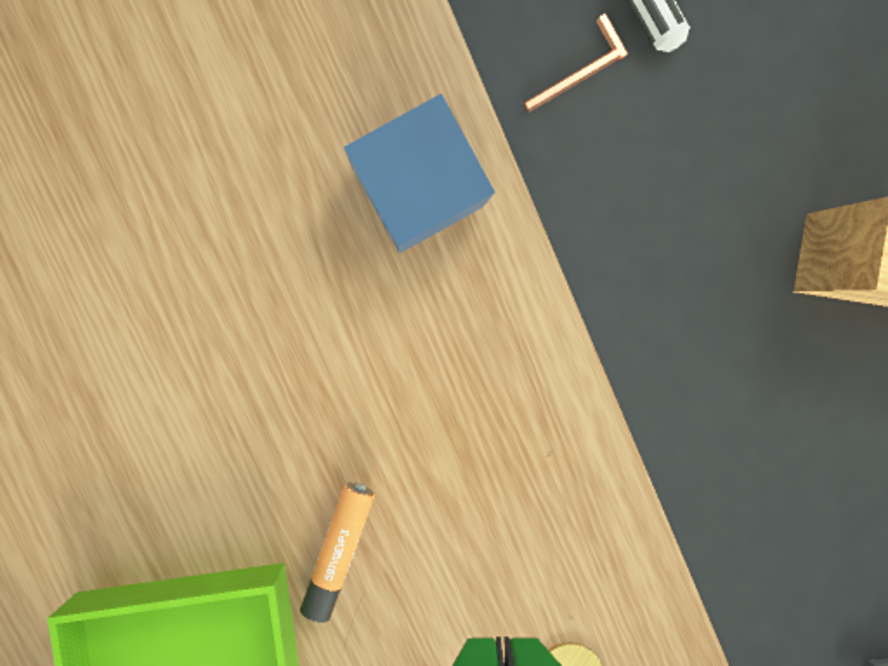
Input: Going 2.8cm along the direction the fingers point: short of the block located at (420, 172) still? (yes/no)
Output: Yes
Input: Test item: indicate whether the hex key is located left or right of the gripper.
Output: Right
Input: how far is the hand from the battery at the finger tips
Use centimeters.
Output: About 7.9cm
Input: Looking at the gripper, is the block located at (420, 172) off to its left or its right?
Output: Left
